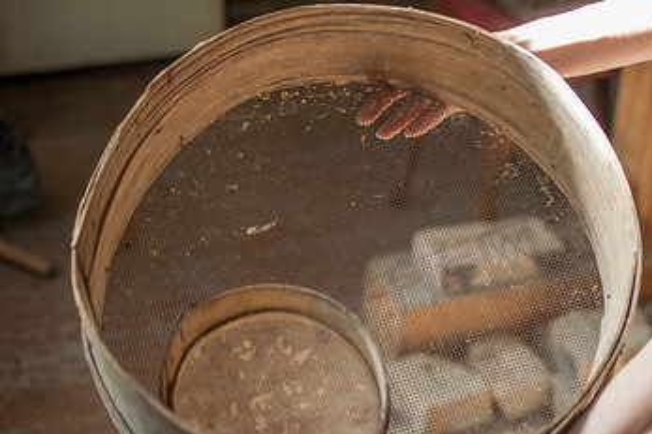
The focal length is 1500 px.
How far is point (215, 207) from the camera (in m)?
1.113
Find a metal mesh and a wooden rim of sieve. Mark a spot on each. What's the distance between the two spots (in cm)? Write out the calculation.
Metal mesh: at (380, 256), depth ≈ 117.7 cm
Wooden rim of sieve: at (279, 305), depth ≈ 112.3 cm
Offset in the image plane ≈ 8.3 cm
Depth offset = 117.7 − 112.3 = 5.4 cm
Distance = √(offset in the image plane² + depth offset²) = √(8.3² + 5.4²) = 9.9 cm
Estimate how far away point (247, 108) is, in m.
1.102
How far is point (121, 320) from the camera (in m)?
1.042
